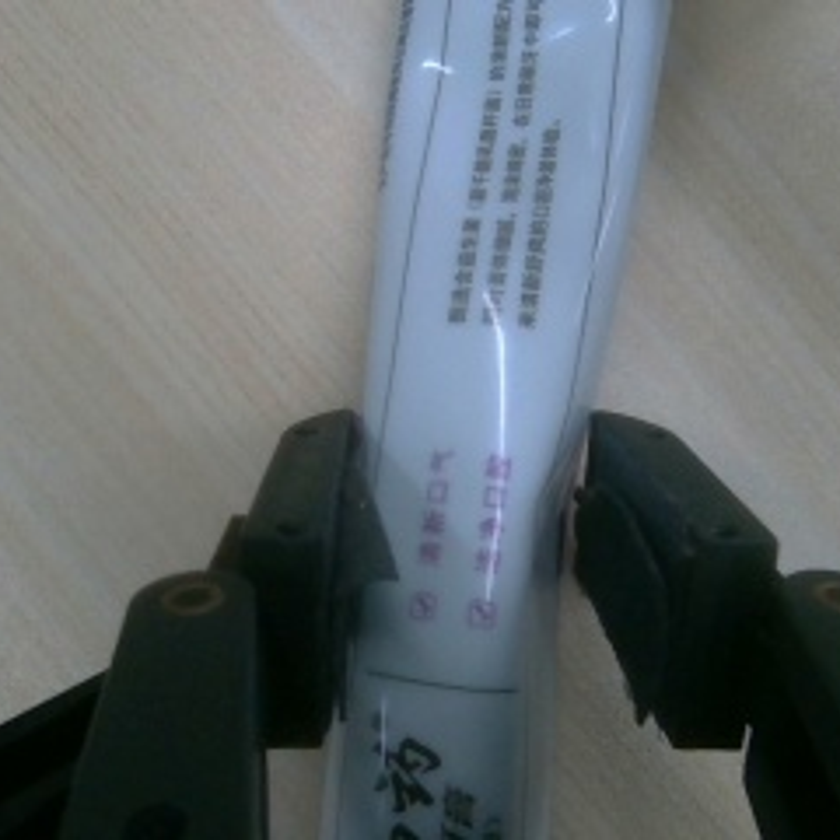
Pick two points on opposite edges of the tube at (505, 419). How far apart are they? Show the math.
Real size ≈ 2.6 cm
Edge pixels: (366, 399), (584, 431)
Size in the image = √((584 - 366)² + (431 - 399)²) = 220 px
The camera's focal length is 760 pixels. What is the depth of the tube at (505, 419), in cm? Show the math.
Depth = focal length × real size / size in the image = 760 × 2.6 / 220 = 9.0 cm
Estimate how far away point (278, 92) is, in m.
0.126
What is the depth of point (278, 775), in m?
0.111
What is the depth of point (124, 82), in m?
0.126
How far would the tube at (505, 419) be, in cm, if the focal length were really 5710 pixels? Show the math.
Depth = focal length × real size / size in the image = 5710 × 2.6 / 220 = 67.5 cm
